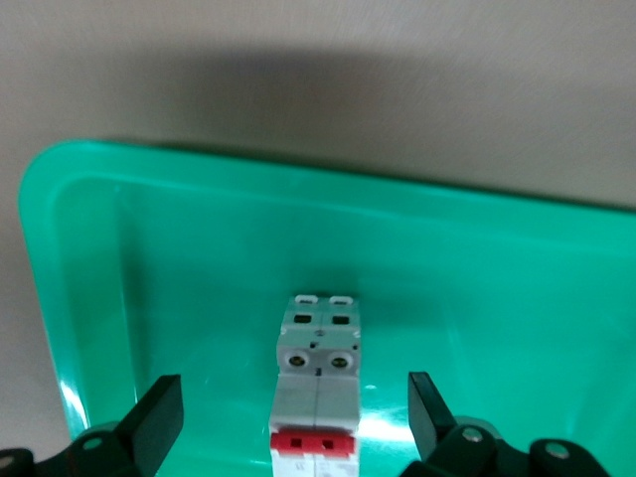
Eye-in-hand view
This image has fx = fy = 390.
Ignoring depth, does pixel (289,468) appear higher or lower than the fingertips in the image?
Lower
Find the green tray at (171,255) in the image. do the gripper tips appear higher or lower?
Lower
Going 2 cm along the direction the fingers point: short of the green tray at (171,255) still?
Yes
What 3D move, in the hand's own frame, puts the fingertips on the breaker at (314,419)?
0.8 cm to the right, then 0.6 cm down, then 1.9 cm back
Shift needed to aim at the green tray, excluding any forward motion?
6.4 cm to the left, then 4.8 cm up
